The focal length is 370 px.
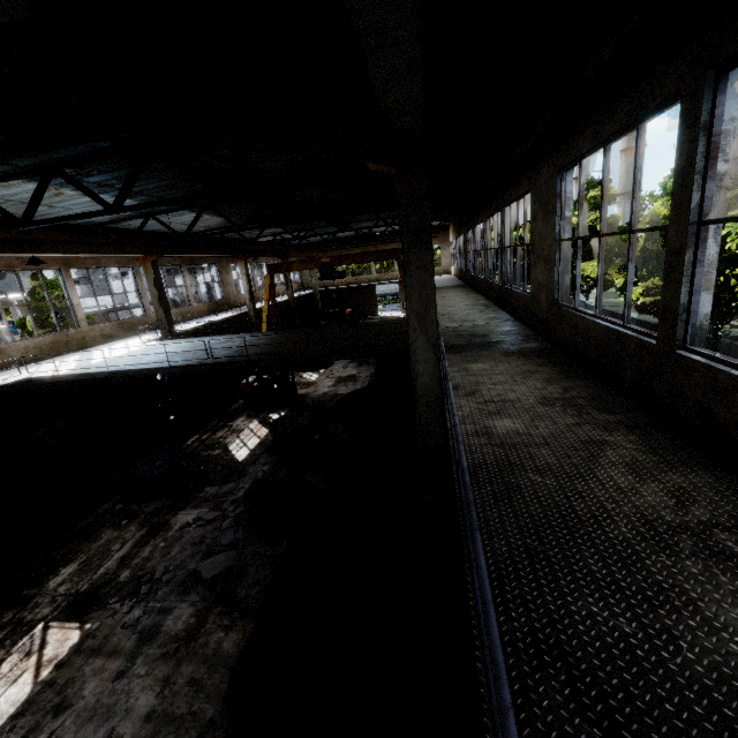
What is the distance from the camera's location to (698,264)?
3.77 metres

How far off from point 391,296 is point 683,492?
6560 cm

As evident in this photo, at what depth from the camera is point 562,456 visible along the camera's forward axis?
3994 millimetres

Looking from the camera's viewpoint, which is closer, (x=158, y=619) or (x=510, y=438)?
(x=510, y=438)

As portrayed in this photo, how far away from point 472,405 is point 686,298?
2.79 metres

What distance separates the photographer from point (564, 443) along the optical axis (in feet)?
13.9

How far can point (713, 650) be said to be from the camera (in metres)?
2.01

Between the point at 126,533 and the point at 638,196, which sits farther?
the point at 126,533

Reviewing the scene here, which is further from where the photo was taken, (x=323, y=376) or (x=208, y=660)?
(x=323, y=376)

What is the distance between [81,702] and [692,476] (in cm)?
923

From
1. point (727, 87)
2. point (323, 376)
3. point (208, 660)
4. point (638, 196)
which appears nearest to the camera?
point (727, 87)

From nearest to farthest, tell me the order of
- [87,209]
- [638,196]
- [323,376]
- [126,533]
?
[638,196] → [126,533] → [87,209] → [323,376]

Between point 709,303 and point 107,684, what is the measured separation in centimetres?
1030

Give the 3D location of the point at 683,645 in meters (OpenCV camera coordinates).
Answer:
(1.75, 1.54, 2.05)

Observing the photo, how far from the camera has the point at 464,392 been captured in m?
6.13

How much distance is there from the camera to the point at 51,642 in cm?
712

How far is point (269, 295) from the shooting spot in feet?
84.2

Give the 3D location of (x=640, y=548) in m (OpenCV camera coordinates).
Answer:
(2.00, 1.32, 2.71)

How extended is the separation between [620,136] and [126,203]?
16214 mm

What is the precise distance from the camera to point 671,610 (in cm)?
225

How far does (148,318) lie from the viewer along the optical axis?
67.0 ft

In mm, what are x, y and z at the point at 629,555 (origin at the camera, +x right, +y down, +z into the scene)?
(1880, 1346, 2668)

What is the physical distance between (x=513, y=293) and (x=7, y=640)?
1477 cm
